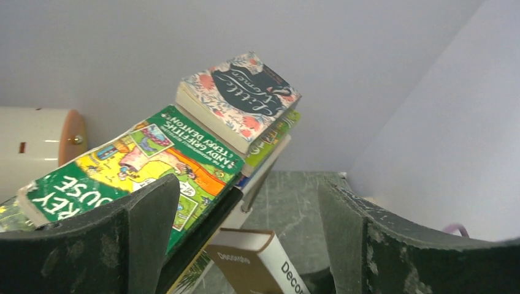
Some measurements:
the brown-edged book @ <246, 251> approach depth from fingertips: 39 mm
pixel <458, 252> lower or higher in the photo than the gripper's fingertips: lower
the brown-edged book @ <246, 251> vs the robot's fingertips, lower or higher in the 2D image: lower
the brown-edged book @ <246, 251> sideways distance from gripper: 12 mm left
